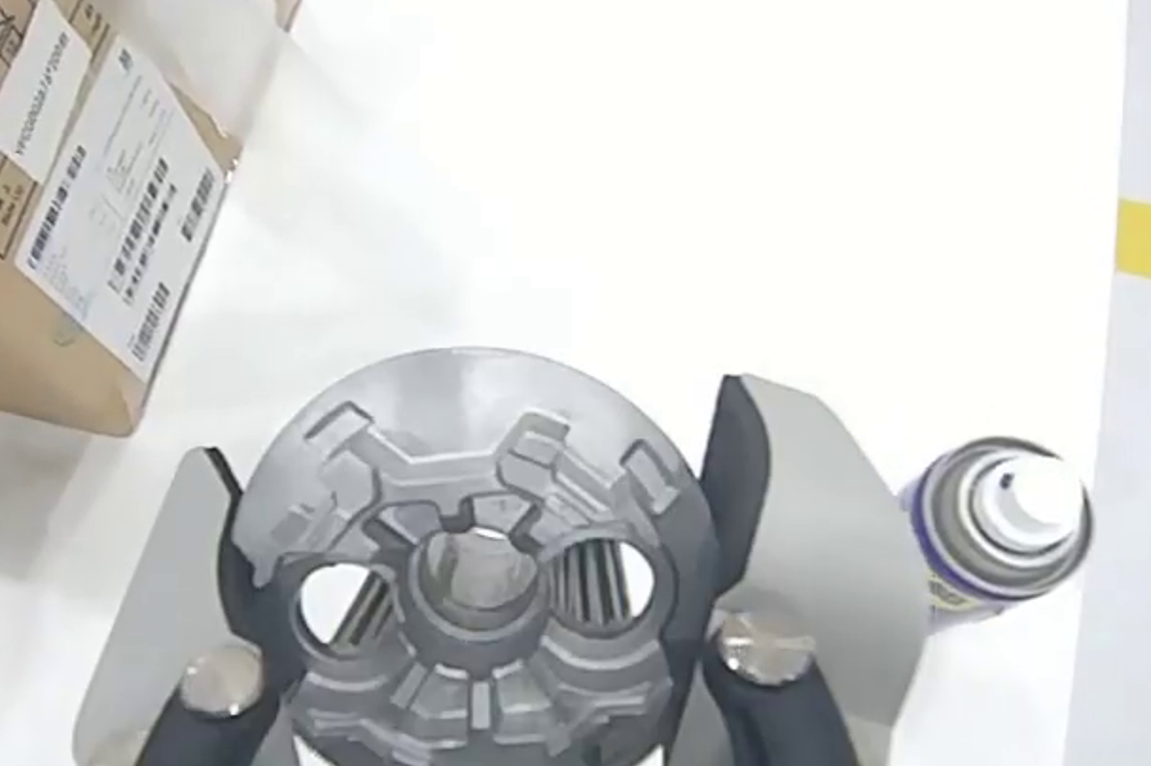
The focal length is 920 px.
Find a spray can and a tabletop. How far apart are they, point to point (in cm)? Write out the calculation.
Spray can: pixel (994, 526), depth ≈ 23.2 cm
Tabletop: pixel (655, 72), depth ≈ 39.5 cm
Offset across the image ≈ 18.7 cm
Depth offset = 39.5 - 23.2 = 16.3 cm
Straight-line distance = sqrt(offset across the image^2 + depth offset^2) = sqrt(18.7^2 + 16.3^2) = 24.8 cm
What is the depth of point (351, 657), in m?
0.11
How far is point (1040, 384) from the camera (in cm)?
33.9
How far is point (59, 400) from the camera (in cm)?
34.6
